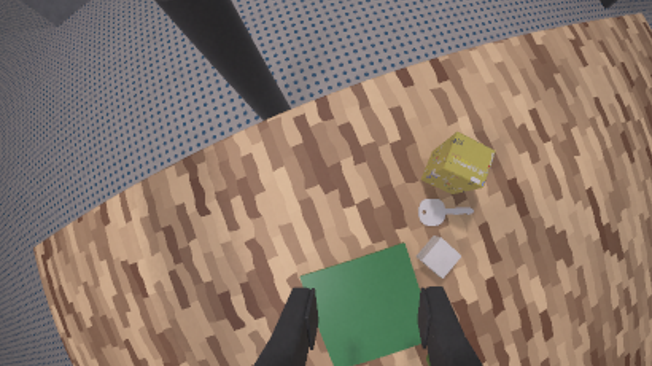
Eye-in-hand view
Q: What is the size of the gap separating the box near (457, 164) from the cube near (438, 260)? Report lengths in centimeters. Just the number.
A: 4.3
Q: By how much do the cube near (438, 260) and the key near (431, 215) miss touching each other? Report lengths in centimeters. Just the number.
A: 0.9
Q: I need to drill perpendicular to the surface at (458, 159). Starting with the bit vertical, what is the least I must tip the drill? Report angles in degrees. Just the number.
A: 1
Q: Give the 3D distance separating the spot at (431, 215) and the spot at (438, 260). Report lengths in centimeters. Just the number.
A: 4.4
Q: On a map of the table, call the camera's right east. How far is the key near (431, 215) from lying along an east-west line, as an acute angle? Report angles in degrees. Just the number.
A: 0
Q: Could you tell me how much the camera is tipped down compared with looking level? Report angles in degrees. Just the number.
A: 83
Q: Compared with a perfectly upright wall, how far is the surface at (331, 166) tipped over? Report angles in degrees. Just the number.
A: 90
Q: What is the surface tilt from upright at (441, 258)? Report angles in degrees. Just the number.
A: 90
